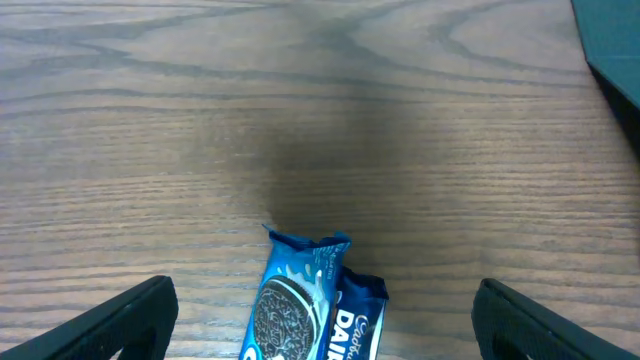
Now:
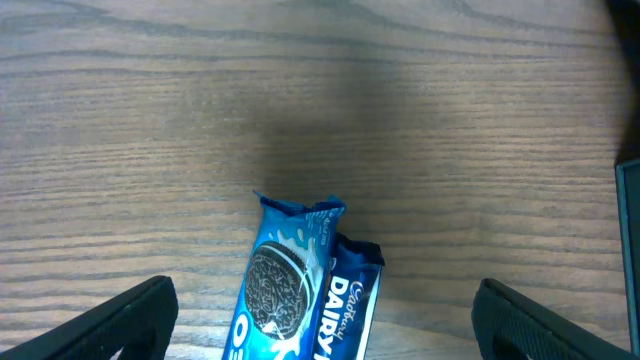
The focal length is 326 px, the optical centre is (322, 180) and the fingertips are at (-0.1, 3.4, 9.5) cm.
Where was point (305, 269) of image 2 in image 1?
[312, 303]
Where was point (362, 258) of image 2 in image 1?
[367, 292]
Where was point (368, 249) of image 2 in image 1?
[373, 283]
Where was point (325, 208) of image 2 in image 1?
[331, 243]
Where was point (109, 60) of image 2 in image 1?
[129, 98]
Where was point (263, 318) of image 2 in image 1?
[271, 352]
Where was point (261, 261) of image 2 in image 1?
[269, 295]
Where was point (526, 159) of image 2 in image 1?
[525, 194]
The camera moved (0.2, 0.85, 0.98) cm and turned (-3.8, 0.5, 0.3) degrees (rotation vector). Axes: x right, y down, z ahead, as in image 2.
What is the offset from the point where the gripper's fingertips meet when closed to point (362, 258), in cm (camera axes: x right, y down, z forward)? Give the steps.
Same point in image 1: (367, 292)
Lens distortion: small
With the camera's turn undone = (367, 292) rotated by (3.8, -0.5, -0.3) degrees = (364, 268)
Disparity in y = 268 − 258 = 10 px
Pixels from centre = 268 − 180 = 88 px
Depth = (focal length × move down − pixels from centre × move ahead) ÷ disparity = (326 × 0.85 − 88 × 0.98) ÷ 10 = (277.1 − 86.24) ÷ 10 = 190.86 ÷ 10 = 19.1 cm
Right of the camera = (x − centre x) × depth ÷ focal length = (362 − 322) × 19.1 ÷ 326 = 2.3 cm
Down from the camera = (y − centre y) × depth ÷ focal length = (258 − 180) × 19.1 ÷ 326 = 4.6 cm
Offset = (right, down, depth) − fingertips = (2.3, 4.6, 19.1) − (-0.1, 3.4, 9.5) = (2.4, 1.2, 9.6) cm
Would the fingertips close on that exact spot? no
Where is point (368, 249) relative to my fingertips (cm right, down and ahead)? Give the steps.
Same point in image 1: (373, 283)
Lens distortion: small
With the camera's turn undone = (373, 283) rotated by (3.8, -0.5, -0.3) degrees = (370, 259)
Disparity in y = 259 − 249 = 10 px
Pixels from centre = 259 − 180 = 79 px
Depth = (focal length × move down − pixels from centre × move ahead) ÷ disparity = (326 × 0.85 − 79 × 0.98) ÷ 10 = (277.1 − 77.42) ÷ 10 = 199.68 ÷ 10 = 20.0 cm
Right of the camera = (x − centre x) × depth ÷ focal length = (368 − 322) × 20.0 ÷ 326 = 2.8 cm
Down from the camera = (y − centre y) × depth ÷ focal length = (249 − 180) × 20.0 ÷ 326 = 4.2 cm
Offset = (right, down, depth) − fingertips = (2.8, 4.2, 20.0) − (-0.1, 3.4, 9.5) = (2.9, 0.8, 10.5) cm
Would the fingertips close on that exact spot? no
